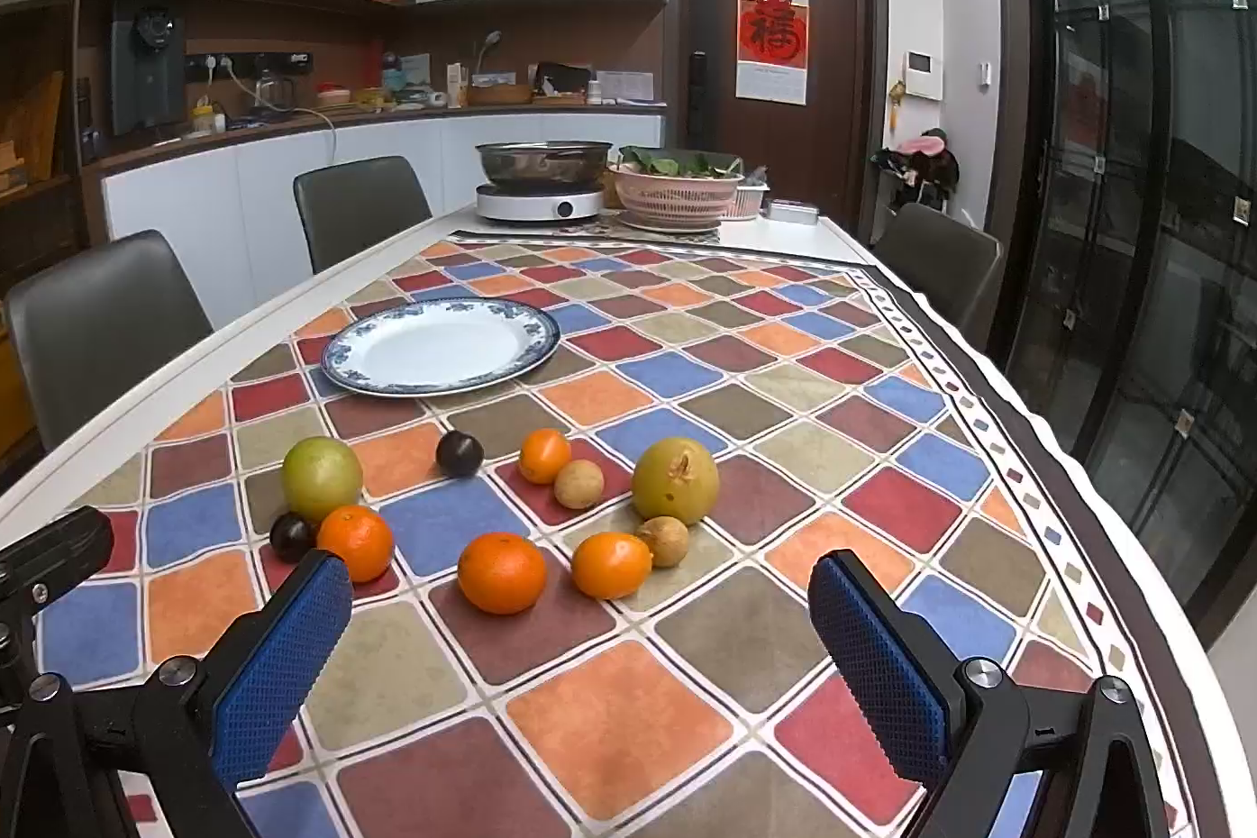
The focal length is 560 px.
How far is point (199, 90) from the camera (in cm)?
118.6
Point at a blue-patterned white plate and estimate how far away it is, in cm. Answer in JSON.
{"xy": [429, 347], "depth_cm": 49.3}
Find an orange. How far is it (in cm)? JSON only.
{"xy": [499, 570], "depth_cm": 22.6}
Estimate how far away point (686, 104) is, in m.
2.206
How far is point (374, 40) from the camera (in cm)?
201.8
